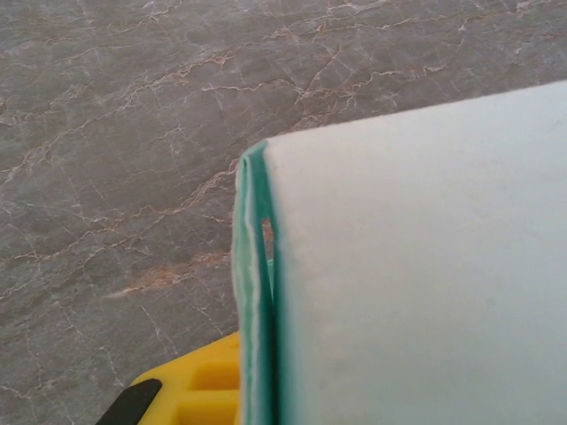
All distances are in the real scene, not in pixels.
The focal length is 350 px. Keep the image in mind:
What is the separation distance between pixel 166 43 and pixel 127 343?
16.9 cm

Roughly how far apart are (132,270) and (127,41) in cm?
14.0

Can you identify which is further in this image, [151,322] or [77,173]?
[77,173]

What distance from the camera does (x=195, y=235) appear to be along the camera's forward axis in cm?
16.9

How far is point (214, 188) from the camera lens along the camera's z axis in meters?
0.18

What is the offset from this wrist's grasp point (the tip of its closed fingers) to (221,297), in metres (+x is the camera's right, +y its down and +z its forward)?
(-0.027, 0.004, 0.066)

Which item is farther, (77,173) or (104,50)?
(104,50)

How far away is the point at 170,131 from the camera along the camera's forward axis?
0.617 feet

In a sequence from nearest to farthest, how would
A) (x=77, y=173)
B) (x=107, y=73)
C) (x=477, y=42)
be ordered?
(x=77, y=173) < (x=107, y=73) < (x=477, y=42)

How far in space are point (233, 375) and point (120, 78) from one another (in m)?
0.19

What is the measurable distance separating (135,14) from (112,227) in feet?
0.46

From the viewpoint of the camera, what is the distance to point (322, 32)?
221 millimetres

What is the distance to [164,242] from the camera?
0.17m

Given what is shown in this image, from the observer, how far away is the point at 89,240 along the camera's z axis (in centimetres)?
16.5

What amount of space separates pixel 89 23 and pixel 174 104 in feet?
0.27

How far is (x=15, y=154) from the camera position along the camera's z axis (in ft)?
0.58

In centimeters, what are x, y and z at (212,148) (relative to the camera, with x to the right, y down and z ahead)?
(-3.6, -3.5, 18.6)

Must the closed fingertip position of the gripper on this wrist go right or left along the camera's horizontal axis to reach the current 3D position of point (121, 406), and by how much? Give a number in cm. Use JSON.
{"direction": "left", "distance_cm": 2.7}

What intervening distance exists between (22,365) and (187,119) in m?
0.14

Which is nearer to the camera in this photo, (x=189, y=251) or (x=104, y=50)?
(x=189, y=251)

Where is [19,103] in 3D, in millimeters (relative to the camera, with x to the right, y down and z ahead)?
(-141, -60, 188)

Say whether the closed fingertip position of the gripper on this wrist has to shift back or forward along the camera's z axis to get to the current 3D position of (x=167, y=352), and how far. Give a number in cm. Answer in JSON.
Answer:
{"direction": "forward", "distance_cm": 5.7}

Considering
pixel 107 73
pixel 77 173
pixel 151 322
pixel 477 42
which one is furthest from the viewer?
pixel 477 42

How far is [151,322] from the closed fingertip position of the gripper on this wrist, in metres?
0.09

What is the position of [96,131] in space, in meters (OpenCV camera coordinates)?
(-0.098, -0.044, 0.185)

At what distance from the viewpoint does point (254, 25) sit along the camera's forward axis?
0.22 metres

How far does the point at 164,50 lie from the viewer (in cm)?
20.7
